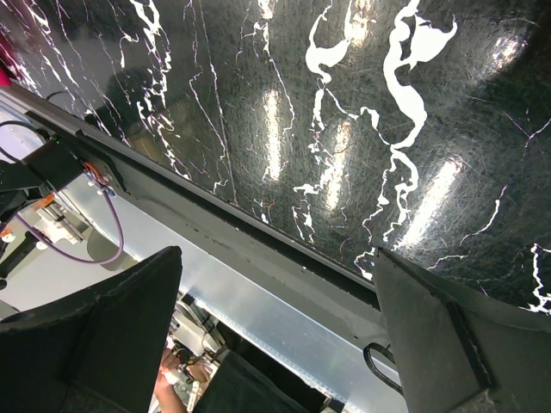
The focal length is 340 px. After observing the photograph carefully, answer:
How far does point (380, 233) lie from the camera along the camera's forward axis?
23.3cm

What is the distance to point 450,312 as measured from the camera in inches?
3.21

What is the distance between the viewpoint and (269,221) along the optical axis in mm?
317

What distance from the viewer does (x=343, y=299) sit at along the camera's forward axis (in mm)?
342

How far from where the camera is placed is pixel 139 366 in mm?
105

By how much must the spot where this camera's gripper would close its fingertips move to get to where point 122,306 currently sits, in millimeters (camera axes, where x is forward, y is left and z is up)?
(-55, 42, -8)

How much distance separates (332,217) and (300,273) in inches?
4.70

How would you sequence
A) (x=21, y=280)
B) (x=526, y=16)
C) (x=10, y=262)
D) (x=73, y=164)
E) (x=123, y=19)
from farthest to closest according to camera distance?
(x=21, y=280) > (x=10, y=262) > (x=73, y=164) > (x=123, y=19) > (x=526, y=16)

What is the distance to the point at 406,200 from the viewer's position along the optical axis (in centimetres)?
19.6

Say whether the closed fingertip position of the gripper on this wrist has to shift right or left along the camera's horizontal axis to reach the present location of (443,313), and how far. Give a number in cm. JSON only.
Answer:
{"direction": "right", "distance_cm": 4.3}

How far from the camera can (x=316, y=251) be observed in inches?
12.06

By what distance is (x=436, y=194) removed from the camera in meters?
0.180

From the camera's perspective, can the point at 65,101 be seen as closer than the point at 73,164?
Yes

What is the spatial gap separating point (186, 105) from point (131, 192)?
11.39 inches

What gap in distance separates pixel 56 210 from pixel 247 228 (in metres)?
1.257

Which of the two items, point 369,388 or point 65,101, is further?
point 369,388

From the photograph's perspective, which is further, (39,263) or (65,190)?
(39,263)

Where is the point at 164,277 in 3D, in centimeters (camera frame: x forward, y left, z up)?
(12.7, 4.3, -2.5)

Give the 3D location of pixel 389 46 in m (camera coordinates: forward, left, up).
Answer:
(0.140, -0.046, 0.068)

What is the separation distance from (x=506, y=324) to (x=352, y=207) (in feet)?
0.549

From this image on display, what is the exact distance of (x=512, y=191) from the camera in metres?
0.154

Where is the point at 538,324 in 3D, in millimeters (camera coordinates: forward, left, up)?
(64, -50, -22)

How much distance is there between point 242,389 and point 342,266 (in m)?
0.890

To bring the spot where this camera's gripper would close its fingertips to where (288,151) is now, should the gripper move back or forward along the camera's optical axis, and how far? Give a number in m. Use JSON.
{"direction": "forward", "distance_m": 0.079}

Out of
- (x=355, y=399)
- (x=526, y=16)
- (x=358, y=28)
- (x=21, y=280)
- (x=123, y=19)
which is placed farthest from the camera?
(x=21, y=280)

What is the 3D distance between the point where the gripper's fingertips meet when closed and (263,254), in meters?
0.230

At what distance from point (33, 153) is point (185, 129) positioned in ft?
1.044
